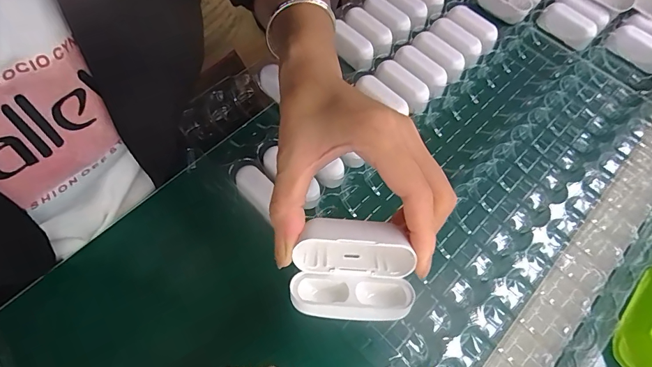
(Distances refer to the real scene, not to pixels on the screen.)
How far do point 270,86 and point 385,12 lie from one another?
0.161 m

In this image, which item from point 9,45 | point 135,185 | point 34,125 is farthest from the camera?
point 135,185

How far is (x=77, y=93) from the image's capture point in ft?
0.745

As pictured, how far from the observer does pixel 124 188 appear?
326mm

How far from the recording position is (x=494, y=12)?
1.533ft

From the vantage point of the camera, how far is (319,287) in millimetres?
215

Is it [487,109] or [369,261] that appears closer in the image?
[369,261]

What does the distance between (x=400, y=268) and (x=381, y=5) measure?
0.330m

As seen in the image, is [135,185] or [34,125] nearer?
[34,125]

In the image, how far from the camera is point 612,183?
38.2 centimetres

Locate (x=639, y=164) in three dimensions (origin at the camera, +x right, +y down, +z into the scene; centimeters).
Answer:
(31.5, -1.9, 39.5)

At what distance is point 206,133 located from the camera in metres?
0.380

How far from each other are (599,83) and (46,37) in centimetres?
50.8

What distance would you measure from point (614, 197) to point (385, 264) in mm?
285

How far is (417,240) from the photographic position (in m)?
0.206

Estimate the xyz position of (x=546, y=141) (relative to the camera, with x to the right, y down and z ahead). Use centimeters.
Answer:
(22.6, -4.3, 40.2)

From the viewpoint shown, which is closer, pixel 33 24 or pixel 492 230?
pixel 33 24

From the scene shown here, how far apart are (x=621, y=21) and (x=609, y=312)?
34.7cm

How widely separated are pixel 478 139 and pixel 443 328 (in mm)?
192

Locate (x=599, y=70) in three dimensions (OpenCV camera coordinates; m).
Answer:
(0.311, -0.128, 0.446)

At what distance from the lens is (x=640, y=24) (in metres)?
0.450

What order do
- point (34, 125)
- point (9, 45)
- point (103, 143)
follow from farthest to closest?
point (103, 143)
point (34, 125)
point (9, 45)

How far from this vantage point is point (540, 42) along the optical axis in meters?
0.454
